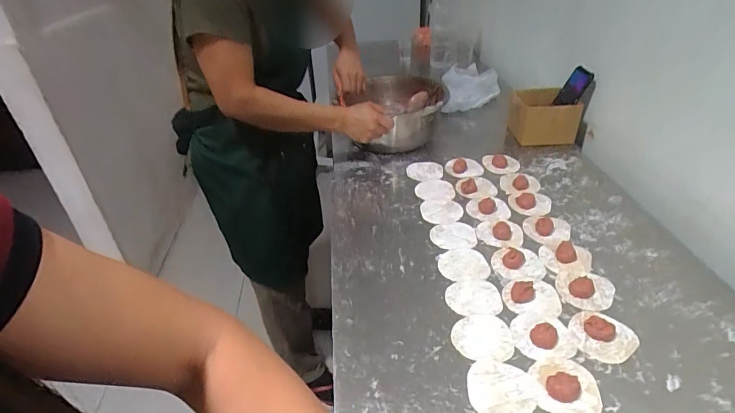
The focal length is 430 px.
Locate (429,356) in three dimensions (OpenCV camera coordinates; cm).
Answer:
(8.4, 20.3, 57.8)

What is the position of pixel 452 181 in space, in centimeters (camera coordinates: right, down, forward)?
(18.4, -5.5, 92.0)

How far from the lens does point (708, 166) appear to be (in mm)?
725

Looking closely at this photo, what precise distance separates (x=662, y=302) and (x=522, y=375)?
26.6 cm

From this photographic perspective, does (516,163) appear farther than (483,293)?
Yes

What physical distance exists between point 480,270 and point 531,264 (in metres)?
0.088

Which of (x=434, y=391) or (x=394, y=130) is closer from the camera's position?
(x=434, y=391)

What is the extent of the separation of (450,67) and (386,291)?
2.675 feet

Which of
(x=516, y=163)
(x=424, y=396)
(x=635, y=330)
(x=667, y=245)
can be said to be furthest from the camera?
(x=516, y=163)

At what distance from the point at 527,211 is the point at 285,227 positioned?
0.697 meters

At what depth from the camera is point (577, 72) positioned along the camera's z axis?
0.955 metres

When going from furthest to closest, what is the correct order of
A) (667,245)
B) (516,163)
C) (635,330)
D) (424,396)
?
(516,163)
(667,245)
(635,330)
(424,396)

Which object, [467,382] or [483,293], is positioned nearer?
[467,382]

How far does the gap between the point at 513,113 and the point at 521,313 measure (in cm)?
61.1

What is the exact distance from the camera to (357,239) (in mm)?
823

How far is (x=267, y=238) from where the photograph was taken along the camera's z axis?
1236 mm

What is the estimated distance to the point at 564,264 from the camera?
2.300 feet

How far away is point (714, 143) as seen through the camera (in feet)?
2.317

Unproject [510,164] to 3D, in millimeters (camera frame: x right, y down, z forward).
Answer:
(319, -94, 952)

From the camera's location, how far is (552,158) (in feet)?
3.147

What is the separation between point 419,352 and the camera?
22.98 inches

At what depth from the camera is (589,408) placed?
0.502m

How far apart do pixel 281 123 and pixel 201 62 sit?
19.4cm
